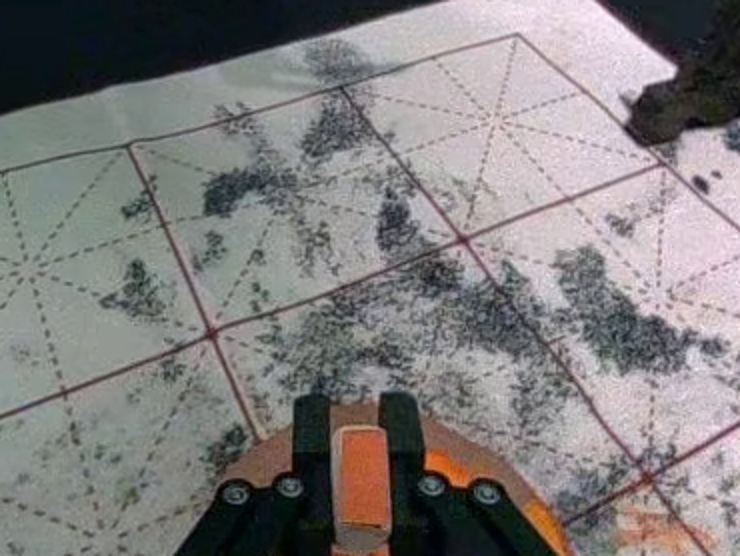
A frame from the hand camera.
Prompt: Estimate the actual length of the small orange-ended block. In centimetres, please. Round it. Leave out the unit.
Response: 2

